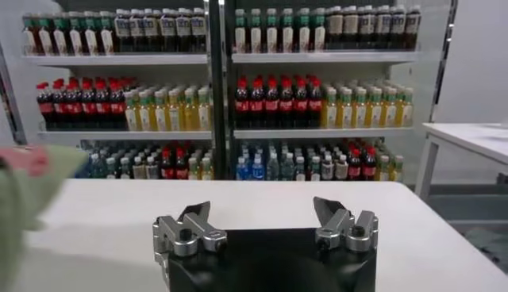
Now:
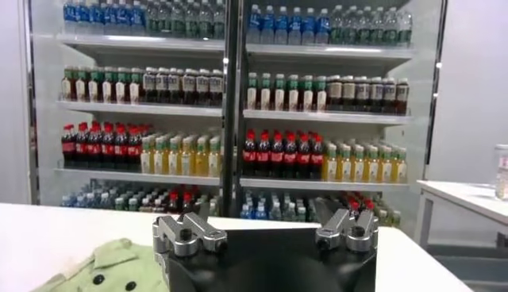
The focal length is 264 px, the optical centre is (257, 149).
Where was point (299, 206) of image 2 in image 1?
[297, 156]
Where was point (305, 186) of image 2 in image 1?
[304, 135]
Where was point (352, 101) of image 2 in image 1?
[354, 37]
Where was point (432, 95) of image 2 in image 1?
[448, 25]
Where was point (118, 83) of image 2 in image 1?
[88, 31]
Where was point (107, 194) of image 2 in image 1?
[97, 155]
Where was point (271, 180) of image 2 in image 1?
[266, 130]
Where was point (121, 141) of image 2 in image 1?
[102, 98]
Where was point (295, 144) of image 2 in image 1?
[291, 89]
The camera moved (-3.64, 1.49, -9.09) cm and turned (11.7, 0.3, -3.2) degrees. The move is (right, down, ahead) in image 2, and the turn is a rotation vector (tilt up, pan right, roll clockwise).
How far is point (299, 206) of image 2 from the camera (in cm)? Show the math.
Match in image 1: (297, 156)
Lens distortion: small
Without the rotation = (297, 156) rotated by (-11.7, -0.3, 3.2) degrees = (295, 213)
Parallax in y = 213 - 206 = 7 px, too small to triangulate
Estimated depth ≈ 142.8 cm
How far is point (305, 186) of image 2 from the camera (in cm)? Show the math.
Match in image 1: (304, 135)
Lens distortion: small
Without the rotation = (304, 135) rotated by (-11.7, -0.3, 3.2) degrees = (302, 192)
Parallax in y = 192 - 186 = 6 px, too small to triangulate
Estimated depth ≈ 134.9 cm
